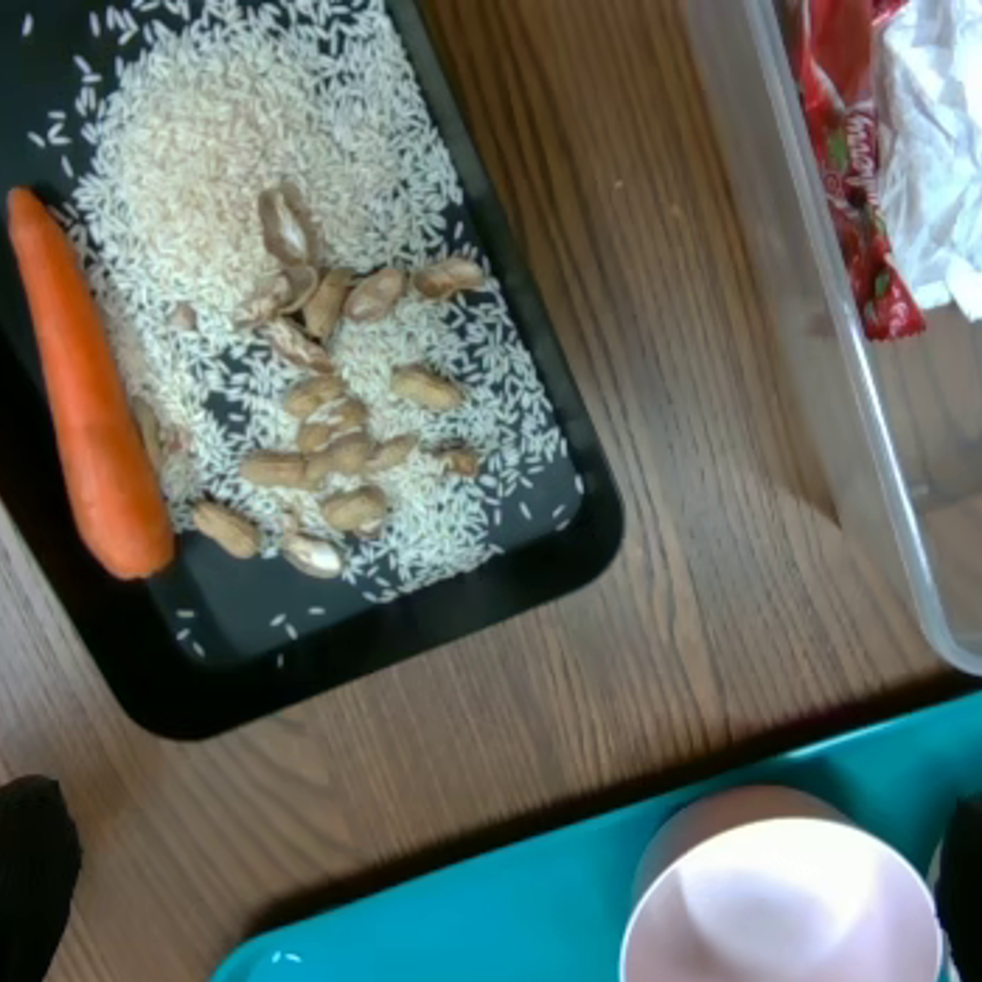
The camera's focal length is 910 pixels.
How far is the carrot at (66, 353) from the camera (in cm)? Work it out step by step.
Real size: about 13.4 cm
Opposite edges: (13, 193), (141, 576)
Size in pixels = sqrt((141 - 13)^2 + (576 - 193)^2) = 404 px
Distance from the camera = focal length * real size / size in pixels = 910 * 13.4 / 404 = 30.2 cm
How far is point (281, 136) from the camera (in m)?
0.300
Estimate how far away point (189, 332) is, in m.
0.314
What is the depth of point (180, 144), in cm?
29.9
